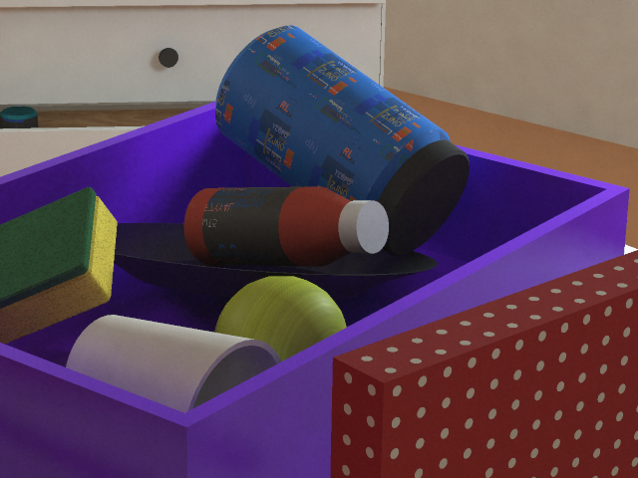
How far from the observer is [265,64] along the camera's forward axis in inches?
44.74

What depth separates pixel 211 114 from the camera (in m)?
1.250

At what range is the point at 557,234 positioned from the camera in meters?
1.058

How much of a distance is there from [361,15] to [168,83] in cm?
28.6

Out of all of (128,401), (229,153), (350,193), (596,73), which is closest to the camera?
(128,401)

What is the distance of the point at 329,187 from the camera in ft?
3.653

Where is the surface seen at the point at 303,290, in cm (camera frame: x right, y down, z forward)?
(-0.8, 2.7, 97.1)

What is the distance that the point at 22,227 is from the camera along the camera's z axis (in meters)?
1.017

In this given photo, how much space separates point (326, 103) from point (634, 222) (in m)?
2.449

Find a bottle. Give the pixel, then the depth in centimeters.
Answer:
(281,226), 107.4 centimeters

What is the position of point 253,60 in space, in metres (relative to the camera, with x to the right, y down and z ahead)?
(-0.040, -0.109, 1.139)

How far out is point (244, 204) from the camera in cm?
109.7

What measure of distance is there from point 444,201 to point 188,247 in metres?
0.157

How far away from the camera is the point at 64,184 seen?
1.151m

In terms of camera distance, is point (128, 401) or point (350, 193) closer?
point (128, 401)

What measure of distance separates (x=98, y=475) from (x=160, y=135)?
15.25 inches

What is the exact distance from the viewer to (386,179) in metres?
1.094

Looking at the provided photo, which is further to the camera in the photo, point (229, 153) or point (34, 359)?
point (229, 153)
